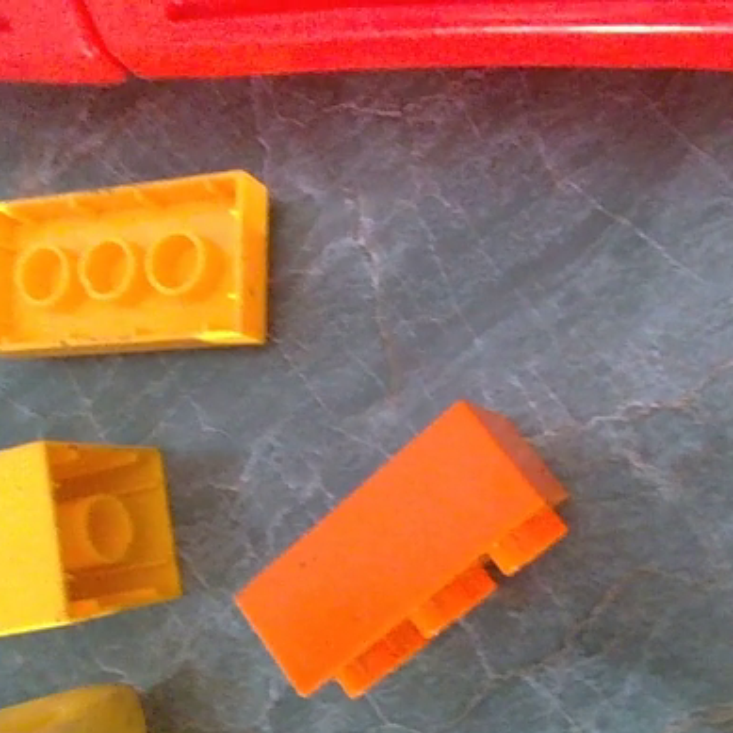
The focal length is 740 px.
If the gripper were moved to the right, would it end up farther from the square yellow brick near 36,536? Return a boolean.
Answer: True
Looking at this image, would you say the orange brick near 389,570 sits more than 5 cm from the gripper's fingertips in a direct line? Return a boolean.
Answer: False
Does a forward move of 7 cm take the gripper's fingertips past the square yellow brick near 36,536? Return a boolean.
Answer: True
